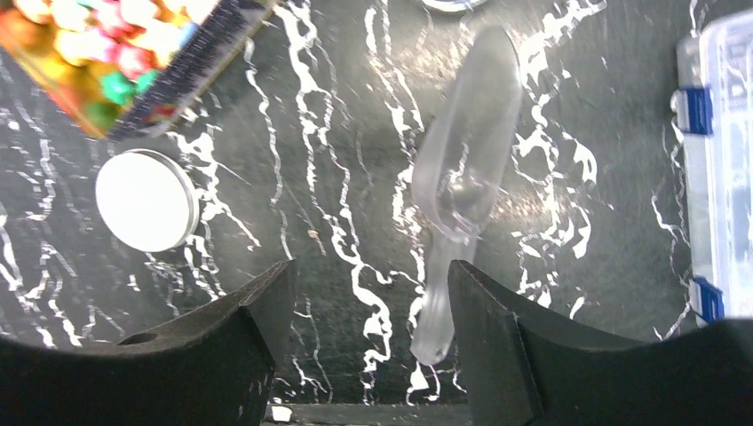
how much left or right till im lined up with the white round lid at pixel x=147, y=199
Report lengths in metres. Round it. Left 0.18 metres
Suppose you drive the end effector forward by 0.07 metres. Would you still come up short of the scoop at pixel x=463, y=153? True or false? True
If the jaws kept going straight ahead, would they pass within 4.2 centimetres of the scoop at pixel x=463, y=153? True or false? False
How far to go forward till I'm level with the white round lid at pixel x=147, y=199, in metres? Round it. 0.13 metres
